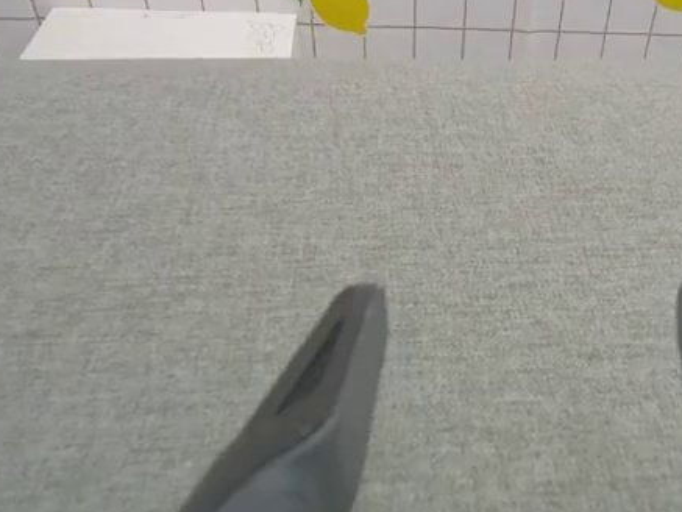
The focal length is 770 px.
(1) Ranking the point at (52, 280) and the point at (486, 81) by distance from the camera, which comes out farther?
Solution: point at (486, 81)
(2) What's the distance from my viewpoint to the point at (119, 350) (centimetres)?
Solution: 16.4
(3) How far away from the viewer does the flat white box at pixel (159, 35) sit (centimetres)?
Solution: 74.1
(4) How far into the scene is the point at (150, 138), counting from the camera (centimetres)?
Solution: 22.8
